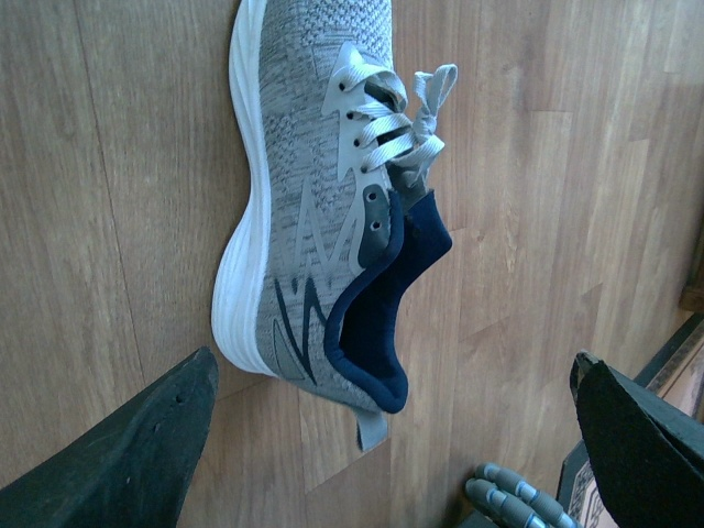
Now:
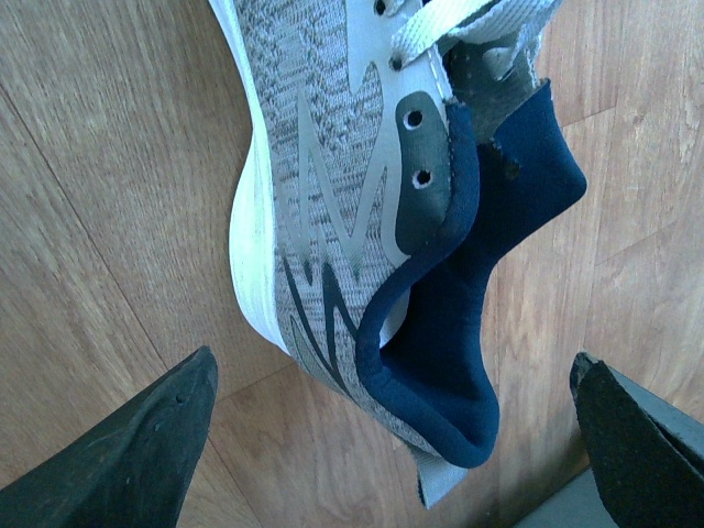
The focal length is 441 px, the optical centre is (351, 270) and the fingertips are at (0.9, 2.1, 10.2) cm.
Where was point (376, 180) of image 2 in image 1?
[349, 227]
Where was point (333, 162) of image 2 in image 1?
[323, 217]
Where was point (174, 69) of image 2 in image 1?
[206, 157]
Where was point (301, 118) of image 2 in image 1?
[304, 192]
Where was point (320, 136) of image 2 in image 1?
[316, 203]
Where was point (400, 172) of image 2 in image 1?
[364, 222]
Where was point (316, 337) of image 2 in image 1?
[294, 331]
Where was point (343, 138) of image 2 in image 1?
[331, 204]
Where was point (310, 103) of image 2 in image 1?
[312, 185]
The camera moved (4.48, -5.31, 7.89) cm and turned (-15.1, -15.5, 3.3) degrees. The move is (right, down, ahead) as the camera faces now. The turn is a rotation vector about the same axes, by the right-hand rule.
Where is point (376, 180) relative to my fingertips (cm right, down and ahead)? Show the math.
Same point in image 1: (349, 227)
Lens distortion: small
Corrected for the turn = (349, 227) rotated by (15.1, 15.5, -3.3) degrees = (469, 95)
Shift in x = 469 − 376 = 93 px
Pixels from centre = 469 − 351 = 118 px
Depth = (focal length × move right − pixels from centre × move ahead) / shift = (441 × 4.48 − 118 × 7.89) / 93 = (1975.68 − 931.02) / 93 = 1044.66 / 93 = 11.2 cm
Right of the camera = (x − centre x) × depth / focal length = (376 − 351) × 11.2 / 441 = 0.6 cm
Down from the camera = (y − centre y) × depth / focal length = (180 − 270) × 11.2 / 441 = -2.3 cm
From the fingertips = (right, down, depth) − fingertips = (0.6, -2.3, 11.2) − (0.9, 2.1, 10.2) = (-0.3, -4.4, 1.0) cm
Is that point where the fingertips would close? no
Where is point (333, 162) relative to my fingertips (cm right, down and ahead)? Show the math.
Same point in image 1: (323, 217)
Lens distortion: small
Corrected for the turn = (323, 217) rotated by (15.1, 15.5, -3.3) degrees = (440, 87)
Shift in x = 440 − 333 = 107 px
Pixels from centre = 440 − 351 = 89 px
Depth = (focal length × move right − pixels from centre × move ahead) / shift = (441 × 4.48 − 89 × 7.89) / 107 = (1975.68 − 702.21) / 107 = 1273.47 / 107 = 11.9 cm
Right of the camera = (x − centre x) × depth / focal length = (333 − 351) × 11.9 / 441 = -0.5 cm
Down from the camera = (y − centre y) × depth / focal length = (162 − 270) × 11.9 / 441 = -2.9 cm
From the fingertips = (right, down, depth) − fingertips = (-0.5, -2.9, 11.9) − (0.9, 2.1, 10.2) = (-1.4, -5.0, 1.7) cm
Is that point where the fingertips would close? no
